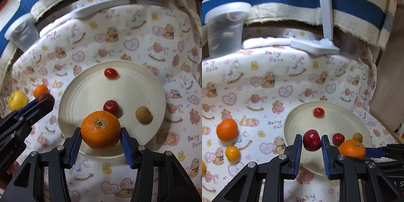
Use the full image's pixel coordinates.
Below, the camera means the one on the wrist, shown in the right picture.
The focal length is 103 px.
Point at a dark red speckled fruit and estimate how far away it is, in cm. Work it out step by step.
Pixel: (312, 140)
Edge pixels: (308, 130), (314, 151)
Span in pixels = sqrt((314 - 308)^2 + (151 - 130)^2) = 22 px
Real span: about 2.6 cm
Depth = focal length * real span / span in pixels = 103 * 2.6 / 22 = 12.2 cm
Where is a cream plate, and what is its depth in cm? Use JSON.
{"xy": [294, 119], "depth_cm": 22.4}
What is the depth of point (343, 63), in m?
0.253
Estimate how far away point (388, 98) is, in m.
0.296
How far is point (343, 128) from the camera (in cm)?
24.1
